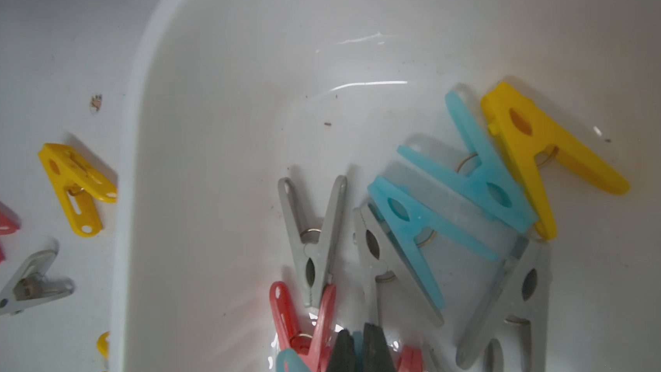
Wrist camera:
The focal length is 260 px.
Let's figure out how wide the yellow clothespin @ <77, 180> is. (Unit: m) 0.027 m
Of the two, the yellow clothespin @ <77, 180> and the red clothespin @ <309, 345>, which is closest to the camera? The red clothespin
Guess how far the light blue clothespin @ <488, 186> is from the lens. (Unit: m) 0.096 m
